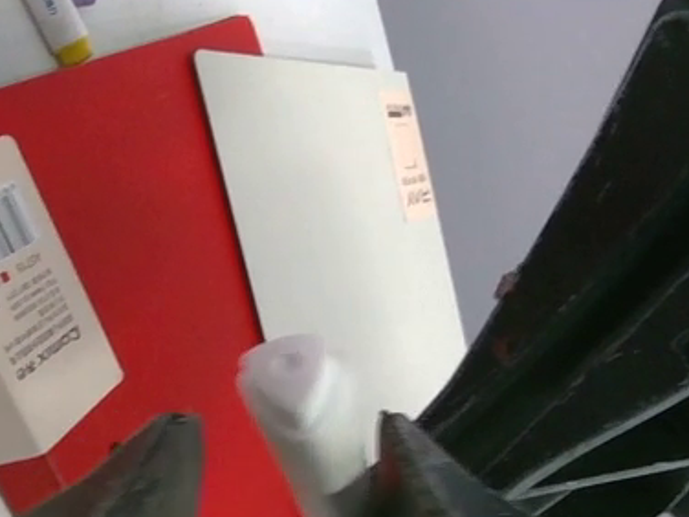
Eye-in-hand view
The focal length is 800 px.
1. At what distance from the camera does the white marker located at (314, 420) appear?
9.8 centimeters.
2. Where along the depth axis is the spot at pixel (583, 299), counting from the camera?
15.3 centimeters.
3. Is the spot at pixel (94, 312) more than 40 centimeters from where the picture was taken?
No.
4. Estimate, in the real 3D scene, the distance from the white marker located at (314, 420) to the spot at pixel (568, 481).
8.4 centimeters.
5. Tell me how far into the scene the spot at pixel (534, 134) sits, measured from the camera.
59.7 centimeters.
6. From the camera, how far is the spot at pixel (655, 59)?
15.0 centimeters.
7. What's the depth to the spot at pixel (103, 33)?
29.6 centimeters.
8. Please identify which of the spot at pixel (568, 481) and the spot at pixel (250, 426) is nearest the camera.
The spot at pixel (568, 481).
